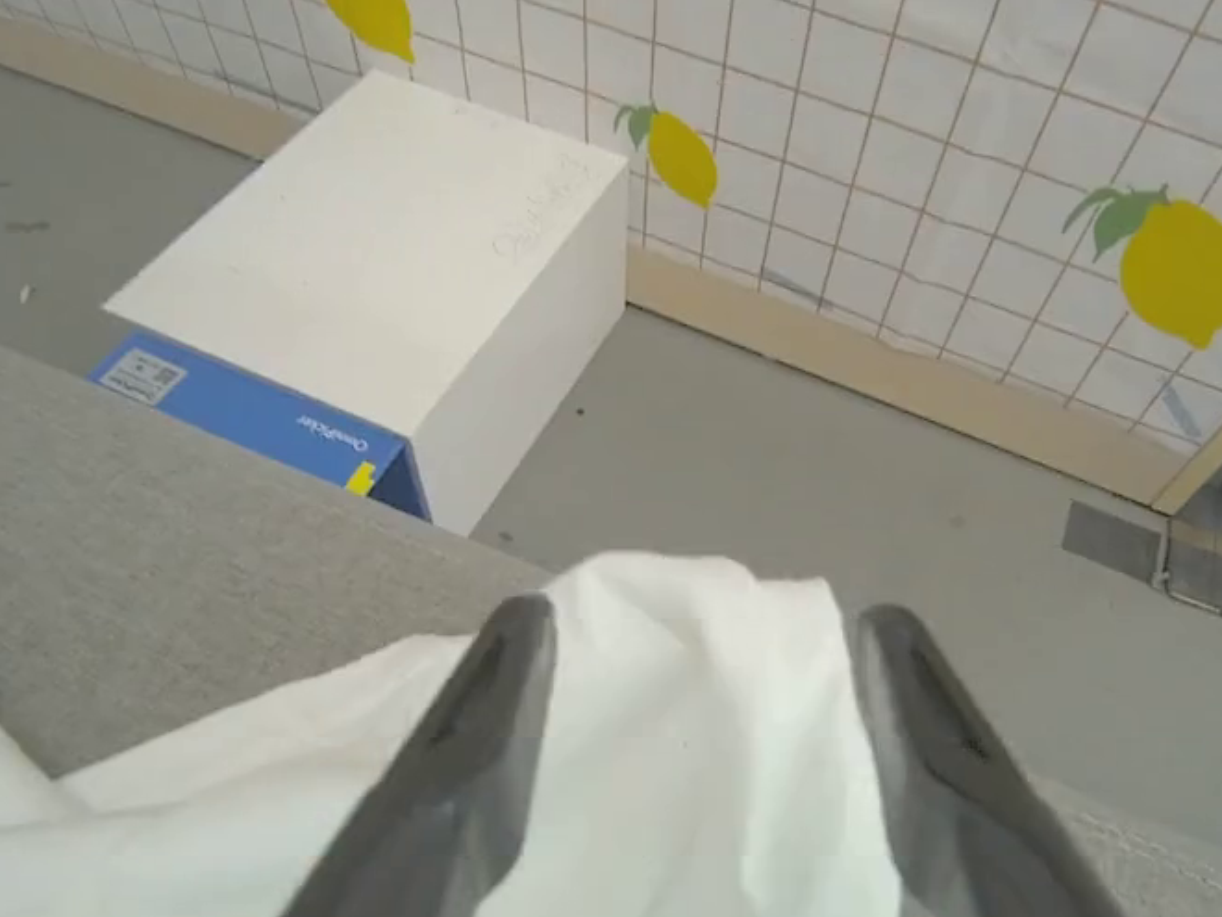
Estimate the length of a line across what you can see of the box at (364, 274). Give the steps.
Actual size ≈ 27.7 cm
Opposite edges: (208, 212), (586, 362)
Size in the image = √((586 − 208)² + (362 − 212)²) = 407 px
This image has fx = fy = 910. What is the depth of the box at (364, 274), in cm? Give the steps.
Distance = focal length × actual size / size in the image = 910 × 27.7 / 407 = 61.9 cm
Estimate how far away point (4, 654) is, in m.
0.202
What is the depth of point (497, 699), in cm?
9.4
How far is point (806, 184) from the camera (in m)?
0.611
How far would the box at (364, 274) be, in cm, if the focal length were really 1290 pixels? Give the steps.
Distance = focal length × actual size / size in the image = 1290 × 27.7 / 407 = 87.8 cm
